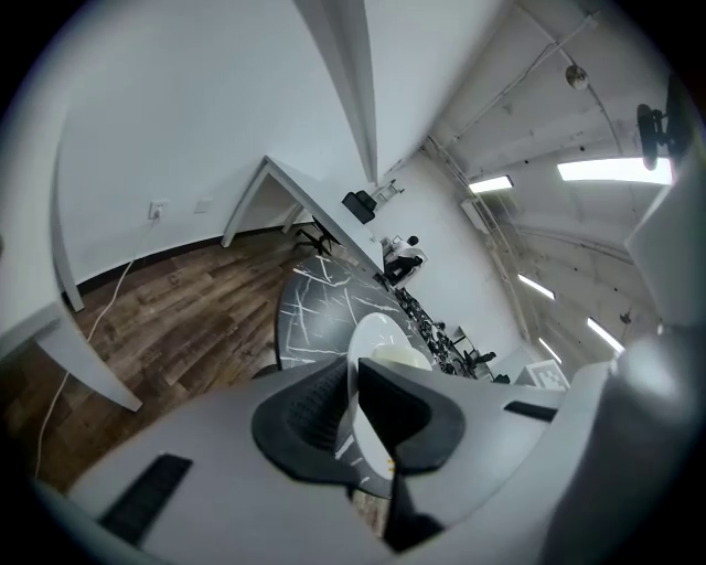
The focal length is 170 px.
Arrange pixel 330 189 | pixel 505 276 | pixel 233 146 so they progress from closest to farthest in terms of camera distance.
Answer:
pixel 233 146 → pixel 330 189 → pixel 505 276

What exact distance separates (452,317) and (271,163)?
5.827 meters

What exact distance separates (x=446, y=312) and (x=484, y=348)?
2.493 m

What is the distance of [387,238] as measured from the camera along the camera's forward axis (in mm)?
4496

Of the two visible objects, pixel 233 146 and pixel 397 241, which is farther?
pixel 397 241

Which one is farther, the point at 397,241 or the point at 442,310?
the point at 442,310

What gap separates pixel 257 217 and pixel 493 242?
5.157 metres

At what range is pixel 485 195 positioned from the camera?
3.271 m

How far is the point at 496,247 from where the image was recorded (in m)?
3.658

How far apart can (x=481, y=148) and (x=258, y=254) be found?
3.929m

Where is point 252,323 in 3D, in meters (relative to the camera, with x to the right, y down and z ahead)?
(-0.628, 0.291, 0.924)

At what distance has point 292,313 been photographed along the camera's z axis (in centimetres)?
29.8

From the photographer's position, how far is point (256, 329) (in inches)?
36.27

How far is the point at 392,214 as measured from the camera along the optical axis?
4.284 m

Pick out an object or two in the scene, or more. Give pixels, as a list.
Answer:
- plate [373, 331]

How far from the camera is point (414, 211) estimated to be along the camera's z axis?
4173 millimetres

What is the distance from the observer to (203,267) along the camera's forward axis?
2.810 ft

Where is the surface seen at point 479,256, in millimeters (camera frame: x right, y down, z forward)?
(3716, -611, 4196)
